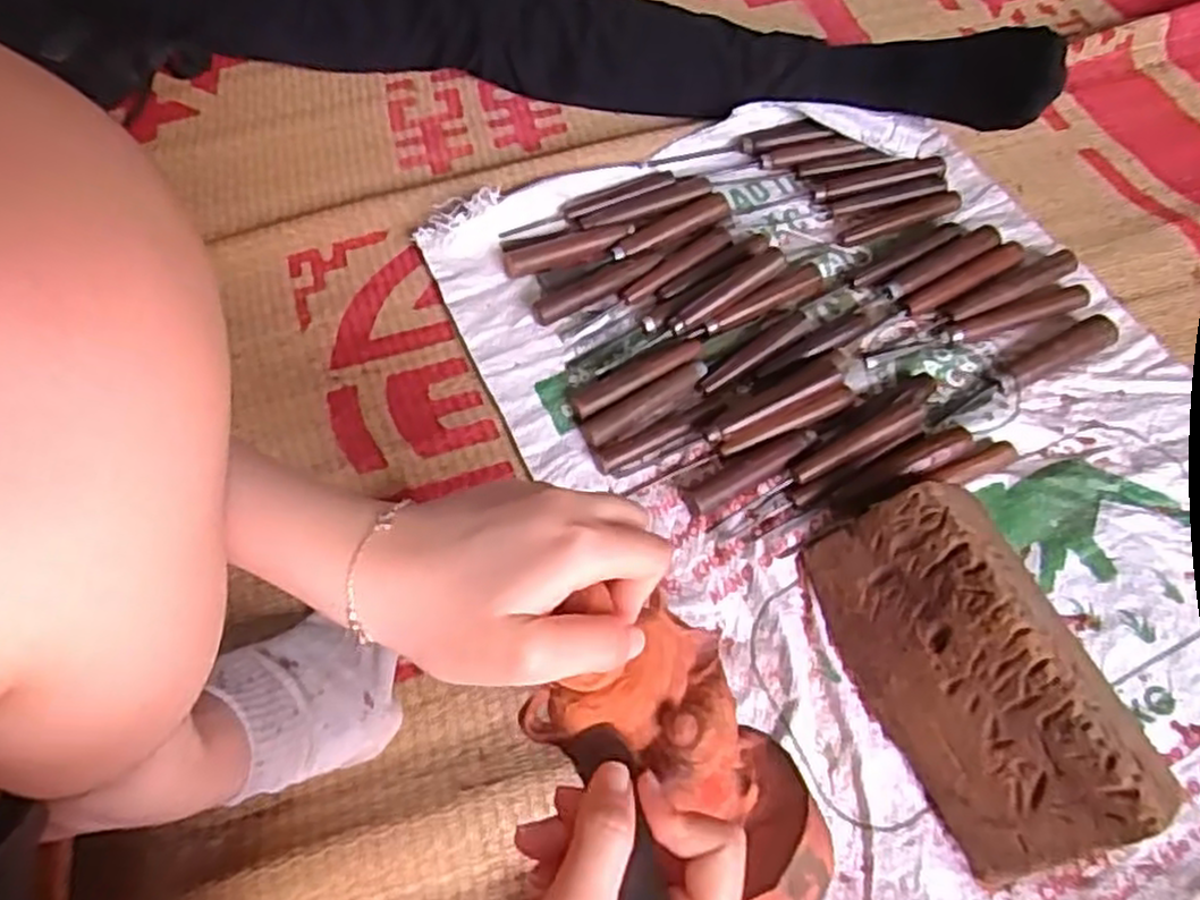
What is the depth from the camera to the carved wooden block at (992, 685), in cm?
48.5
